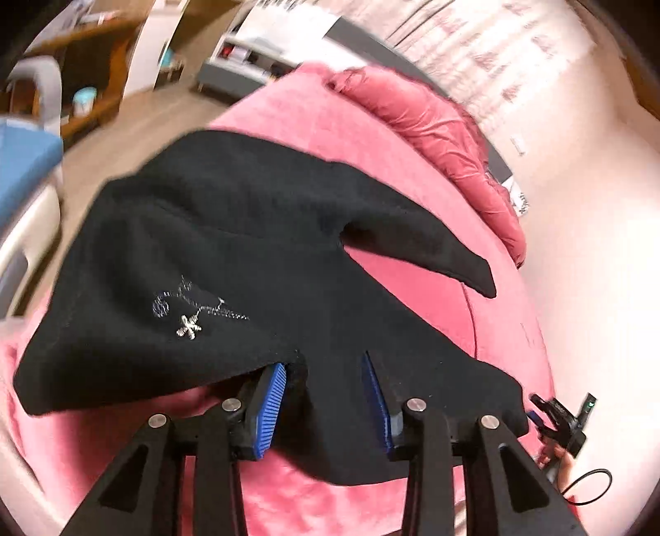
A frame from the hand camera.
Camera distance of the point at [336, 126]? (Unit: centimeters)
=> About 54.0 centimeters.
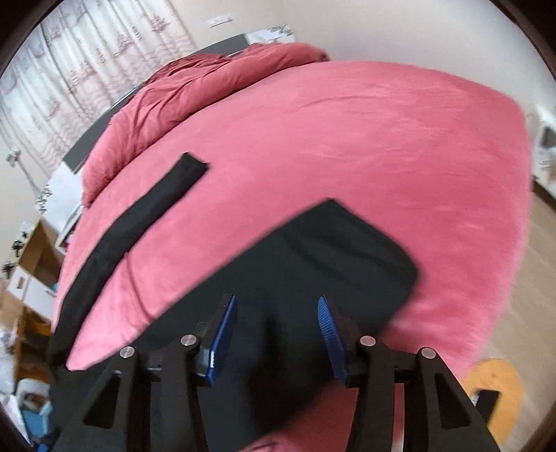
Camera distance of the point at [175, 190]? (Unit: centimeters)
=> About 36.3 centimeters.
